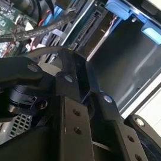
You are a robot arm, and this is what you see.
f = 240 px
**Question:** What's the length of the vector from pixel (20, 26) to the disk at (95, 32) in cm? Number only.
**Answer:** 15.9

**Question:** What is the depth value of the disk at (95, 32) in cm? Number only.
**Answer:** 17.5

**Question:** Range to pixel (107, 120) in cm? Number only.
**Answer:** 10.9

